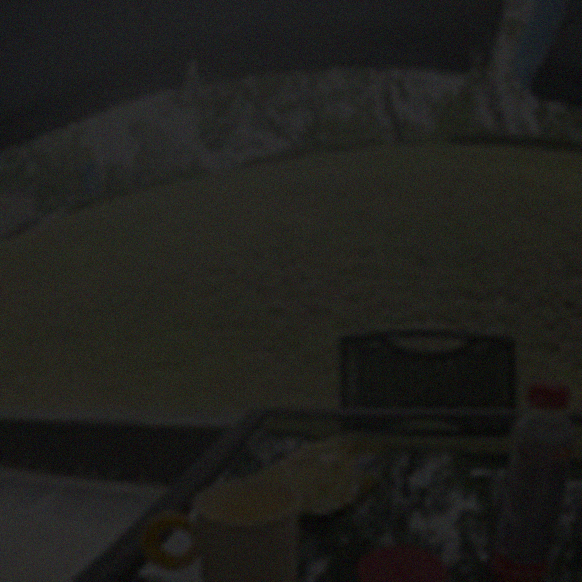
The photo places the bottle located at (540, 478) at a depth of 0.35 m.
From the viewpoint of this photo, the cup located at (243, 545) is 0.35 m away.
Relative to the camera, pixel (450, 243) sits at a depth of 4.05 m.
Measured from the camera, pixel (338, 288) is 3.86 m away.
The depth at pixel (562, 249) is 3.81 m.
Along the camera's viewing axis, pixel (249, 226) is 4.61 m out.
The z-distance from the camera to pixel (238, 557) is 0.35 m.
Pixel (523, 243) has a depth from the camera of 3.92 m.
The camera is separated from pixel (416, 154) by 5.04 m.
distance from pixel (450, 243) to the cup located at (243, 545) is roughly 4.02 m
